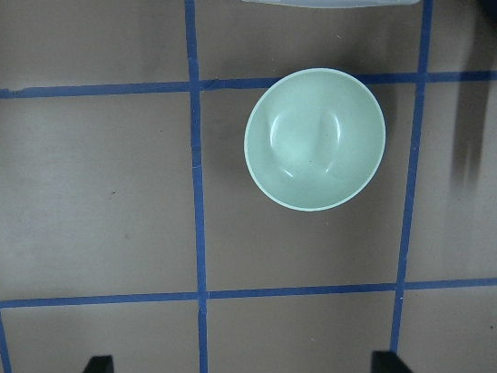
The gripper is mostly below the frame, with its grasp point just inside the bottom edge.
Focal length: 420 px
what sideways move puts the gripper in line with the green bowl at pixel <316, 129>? 10.2cm right
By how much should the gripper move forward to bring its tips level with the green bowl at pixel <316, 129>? about 30.4cm
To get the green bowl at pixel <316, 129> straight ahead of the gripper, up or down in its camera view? up
